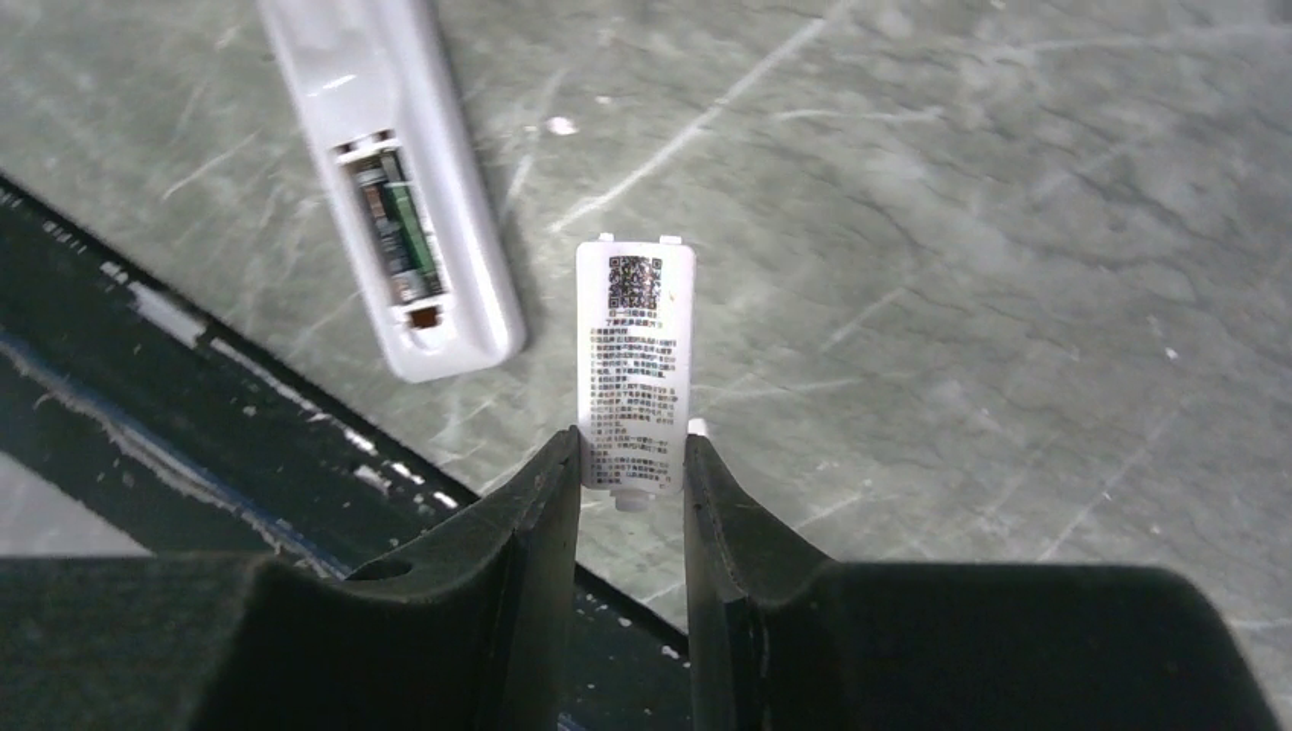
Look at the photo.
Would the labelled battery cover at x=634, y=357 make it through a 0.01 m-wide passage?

no

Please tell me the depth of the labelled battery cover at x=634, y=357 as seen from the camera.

about 0.137 m

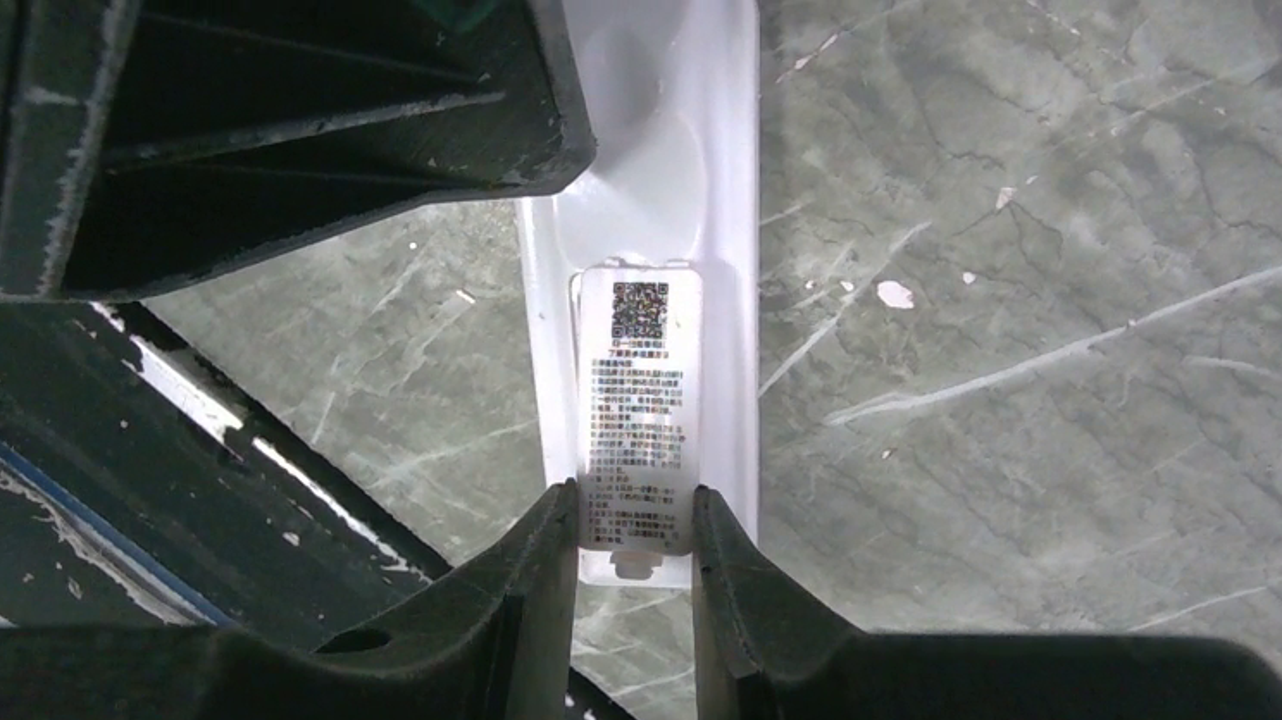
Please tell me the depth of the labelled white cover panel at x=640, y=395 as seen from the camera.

about 0.143 m

